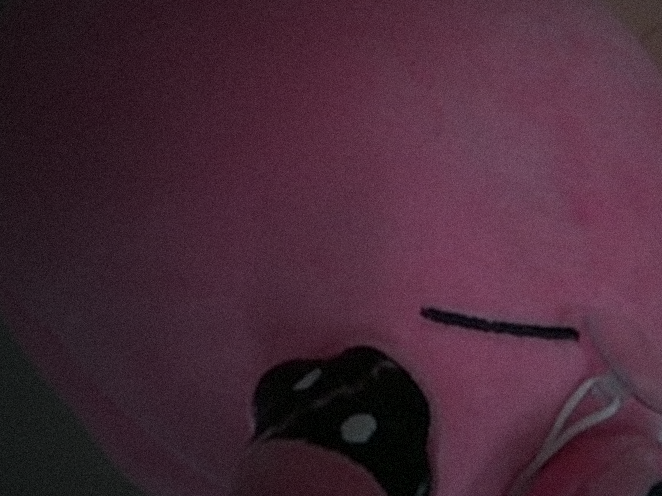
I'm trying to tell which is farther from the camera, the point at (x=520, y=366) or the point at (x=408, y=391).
the point at (x=520, y=366)
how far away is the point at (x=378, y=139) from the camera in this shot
191 mm
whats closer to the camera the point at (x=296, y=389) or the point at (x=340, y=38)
the point at (x=296, y=389)
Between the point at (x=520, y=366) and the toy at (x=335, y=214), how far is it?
48 mm
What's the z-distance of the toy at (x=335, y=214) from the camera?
185 mm
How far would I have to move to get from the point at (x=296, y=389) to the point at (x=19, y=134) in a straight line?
89 mm
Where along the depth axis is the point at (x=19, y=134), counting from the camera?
199 mm
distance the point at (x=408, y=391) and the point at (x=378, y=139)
60 mm
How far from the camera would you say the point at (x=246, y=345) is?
181 mm
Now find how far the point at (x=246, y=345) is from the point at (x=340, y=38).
69 mm
